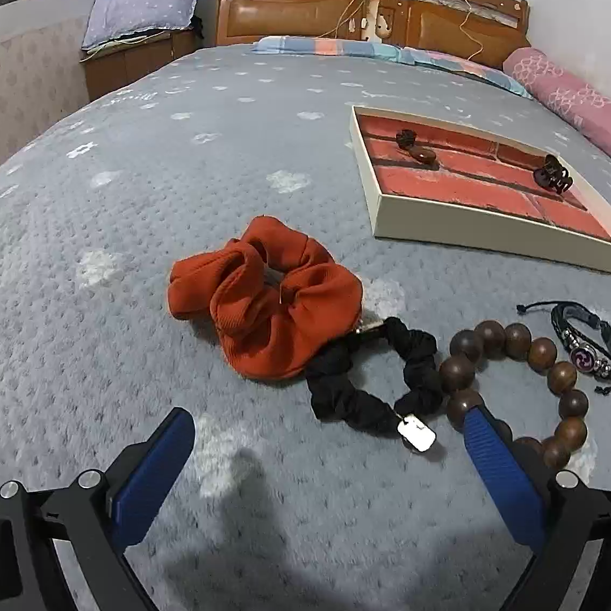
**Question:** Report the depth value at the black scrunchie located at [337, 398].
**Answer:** 136 millimetres

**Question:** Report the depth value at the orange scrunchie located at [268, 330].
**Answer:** 149 millimetres

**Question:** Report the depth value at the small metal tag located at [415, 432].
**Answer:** 127 millimetres

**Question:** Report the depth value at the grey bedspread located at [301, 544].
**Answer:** 107 millimetres

